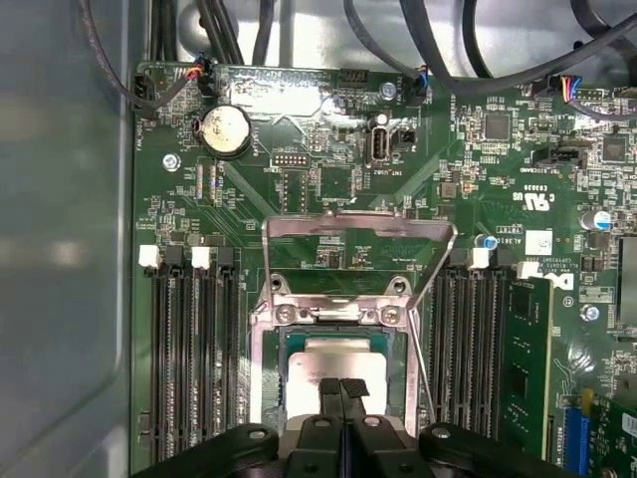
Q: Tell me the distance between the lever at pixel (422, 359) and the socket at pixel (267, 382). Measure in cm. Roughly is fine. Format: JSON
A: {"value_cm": 7}
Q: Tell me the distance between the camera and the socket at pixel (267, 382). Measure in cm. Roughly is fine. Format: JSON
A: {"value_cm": 18}
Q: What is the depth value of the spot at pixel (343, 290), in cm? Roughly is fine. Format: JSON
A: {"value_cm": 18}
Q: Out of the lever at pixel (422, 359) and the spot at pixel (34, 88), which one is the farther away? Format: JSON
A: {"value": "lever at pixel (422, 359)"}
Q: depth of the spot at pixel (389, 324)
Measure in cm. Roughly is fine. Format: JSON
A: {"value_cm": 18}
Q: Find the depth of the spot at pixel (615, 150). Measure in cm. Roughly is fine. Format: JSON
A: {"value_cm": 19}
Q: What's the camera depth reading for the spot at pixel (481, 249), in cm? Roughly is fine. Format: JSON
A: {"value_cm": 16}
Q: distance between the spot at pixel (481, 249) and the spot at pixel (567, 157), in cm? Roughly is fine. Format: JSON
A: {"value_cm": 6}
